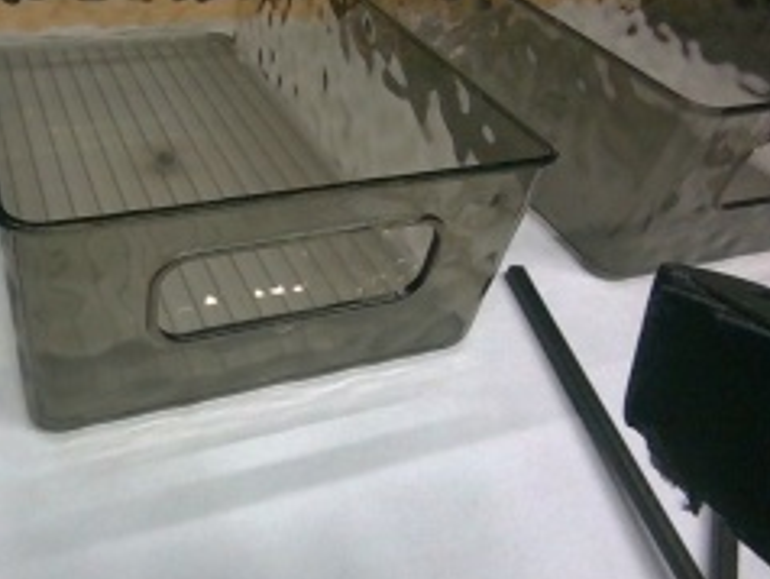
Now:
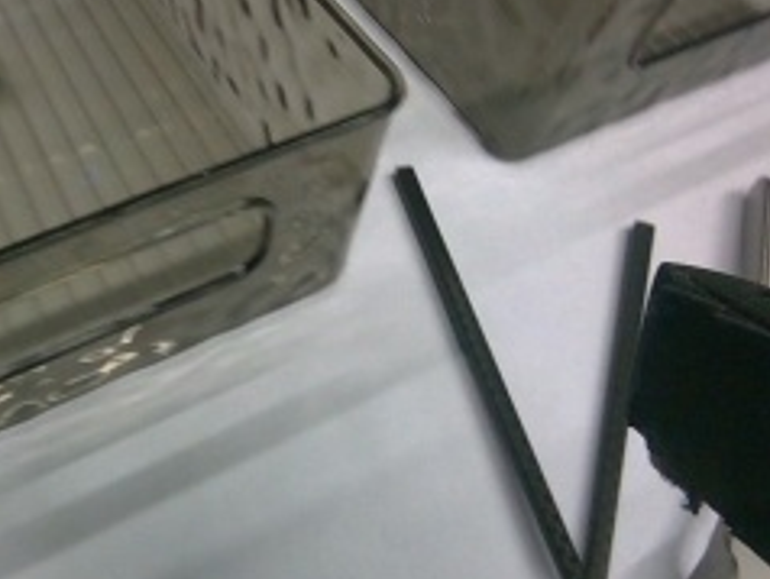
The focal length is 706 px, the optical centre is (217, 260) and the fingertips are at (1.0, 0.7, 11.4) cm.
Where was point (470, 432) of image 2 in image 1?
[586, 475]
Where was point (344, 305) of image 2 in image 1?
[469, 361]
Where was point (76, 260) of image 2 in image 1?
[270, 232]
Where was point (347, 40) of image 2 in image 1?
[505, 122]
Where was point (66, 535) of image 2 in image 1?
[222, 501]
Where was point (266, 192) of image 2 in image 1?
[439, 210]
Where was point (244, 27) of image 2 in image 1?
[393, 135]
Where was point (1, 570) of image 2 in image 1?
[160, 521]
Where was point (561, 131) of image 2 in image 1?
[651, 260]
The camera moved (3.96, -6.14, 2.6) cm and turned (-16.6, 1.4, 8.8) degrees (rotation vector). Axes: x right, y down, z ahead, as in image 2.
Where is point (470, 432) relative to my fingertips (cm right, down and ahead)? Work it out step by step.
In image 1: (586, 475)
Lens distortion: small
With the camera's turn undone = (586, 475) rotated by (16.6, -1.4, -8.8) degrees = (565, 209)
Parallax in y = 209 − 432 = -223 px
Pixels from centre = 209 − 260 = -51 px
Depth = (focal length × move down − pixels from centre × move ahead) ÷ parallax = (706 × (-6.14) − (-51) × 2.6) ÷ (-223) = (-4334.84 − (-132.6)) ÷ (-223) = -4202.24 ÷ (-223) = 18.8 cm
Right of the camera = (x − centre x) × depth ÷ focal length = (470 − 217) × 18.8 ÷ 706 = 6.7 cm
Down from the camera = (y − centre y) × depth ÷ focal length = (432 − 260) × 18.8 ÷ 706 = 4.6 cm
Offset = (right, down, depth) − fingertips = (6.7, 4.6, 18.8) − (1.0, 0.7, 11.4) = (5.7, 3.9, 7.4) cm
Is that point where the fingertips would close? no
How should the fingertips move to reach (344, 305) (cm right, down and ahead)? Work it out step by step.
In image 1: (469, 361)
Lens distortion: small
With the camera's turn undone = (469, 361) rotated by (16.6, -1.4, -8.8) degrees = (448, 117)
Parallax in y = 117 − 305 = -188 px
Pixels from centre = 117 − 260 = -143 px
Depth = (focal length × move down − pixels from centre × move ahead) ÷ parallax = (706 × (-6.14) − (-143) × 2.6) ÷ (-188) = (-4334.84 − (-371.8)) ÷ (-188) = -3963.04 ÷ (-188) = 21.1 cm
Right of the camera = (x − centre x) × depth ÷ focal length = (344 − 217) × 21.1 ÷ 706 = 3.8 cm
Down from the camera = (y − centre y) × depth ÷ focal length = (305 − 260) × 21.1 ÷ 706 = 1.3 cm
Offset = (right, down, depth) − fingertips = (3.8, 1.3, 21.1) − (1.0, 0.7, 11.4) = (2.8, 0.6, 9.7) cm
Is that point where the fingertips would close? no
